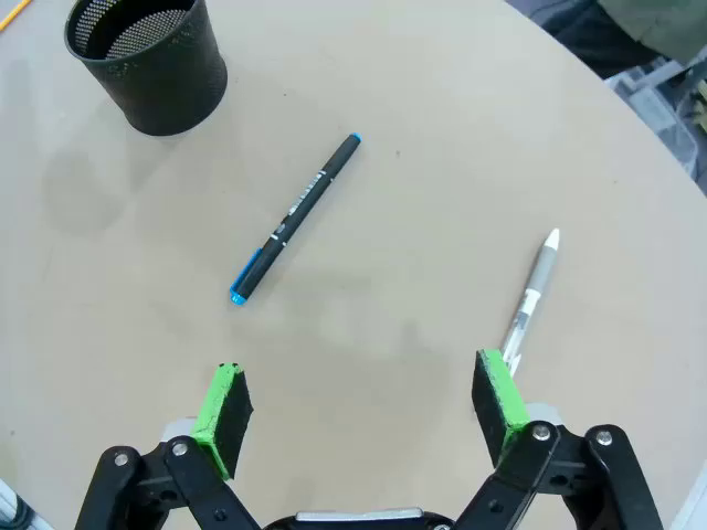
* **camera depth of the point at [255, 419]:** 236 mm
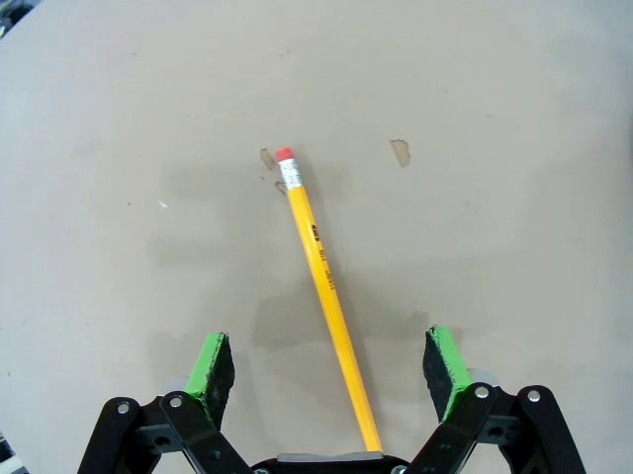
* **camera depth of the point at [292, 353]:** 163 mm
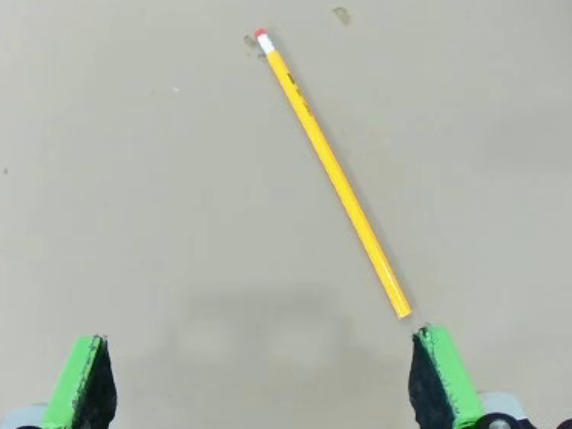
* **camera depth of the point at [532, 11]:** 302 mm
